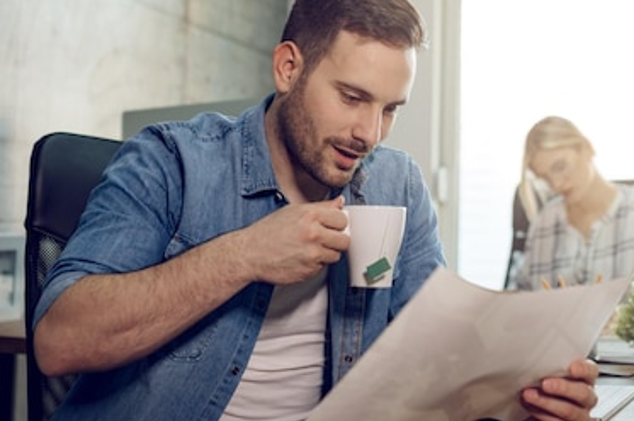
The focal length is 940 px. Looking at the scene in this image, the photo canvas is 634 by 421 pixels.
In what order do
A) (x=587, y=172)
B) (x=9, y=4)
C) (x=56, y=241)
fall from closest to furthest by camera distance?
(x=56, y=241)
(x=9, y=4)
(x=587, y=172)

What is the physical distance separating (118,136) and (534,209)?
166 centimetres

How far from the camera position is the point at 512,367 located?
38.2 inches

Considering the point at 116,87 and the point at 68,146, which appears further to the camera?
the point at 116,87

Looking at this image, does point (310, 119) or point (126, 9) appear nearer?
point (310, 119)

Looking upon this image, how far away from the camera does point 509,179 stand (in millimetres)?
3849

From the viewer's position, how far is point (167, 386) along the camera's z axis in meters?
1.29

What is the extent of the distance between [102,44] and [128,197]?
4.68ft

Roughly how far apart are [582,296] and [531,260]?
2.61m

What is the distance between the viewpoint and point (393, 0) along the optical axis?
1432 mm

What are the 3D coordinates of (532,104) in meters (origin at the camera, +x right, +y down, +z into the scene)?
(0.89, -0.44, 3.80)

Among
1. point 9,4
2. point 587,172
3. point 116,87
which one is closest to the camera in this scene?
point 9,4

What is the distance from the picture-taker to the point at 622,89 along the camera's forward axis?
3.66m

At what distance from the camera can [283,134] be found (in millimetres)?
1502

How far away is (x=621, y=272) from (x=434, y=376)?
8.63 ft

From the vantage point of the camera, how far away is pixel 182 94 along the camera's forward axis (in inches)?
121

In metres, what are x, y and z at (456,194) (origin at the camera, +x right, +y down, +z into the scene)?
(0.59, -0.07, 3.91)

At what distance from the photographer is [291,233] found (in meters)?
1.11

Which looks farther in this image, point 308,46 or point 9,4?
point 9,4

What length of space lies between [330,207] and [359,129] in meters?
0.33

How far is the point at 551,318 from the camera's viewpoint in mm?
926

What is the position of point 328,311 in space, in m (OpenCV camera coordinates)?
(0.02, 0.15, 1.41)

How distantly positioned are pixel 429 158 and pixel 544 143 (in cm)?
47
